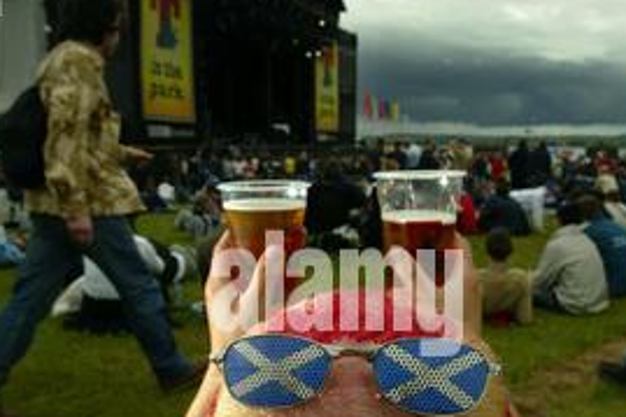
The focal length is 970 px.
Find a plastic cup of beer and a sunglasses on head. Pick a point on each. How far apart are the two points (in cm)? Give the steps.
Plastic cup of beer: pixel (420, 210), depth ≈ 90.9 cm
Sunglasses on head: pixel (389, 362), depth ≈ 49.1 cm
Difference across the image ≈ 13.5 cm
Depth difference = 90.9 − 49.1 = 41.8 cm
Distance = √(difference across the image² + depth difference²) = √(13.5² + 41.8²) = 43.9 cm
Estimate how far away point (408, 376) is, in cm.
48.6
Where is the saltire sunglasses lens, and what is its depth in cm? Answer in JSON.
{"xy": [431, 376], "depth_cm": 48.6}
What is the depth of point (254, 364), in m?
0.498
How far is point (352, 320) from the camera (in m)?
0.526
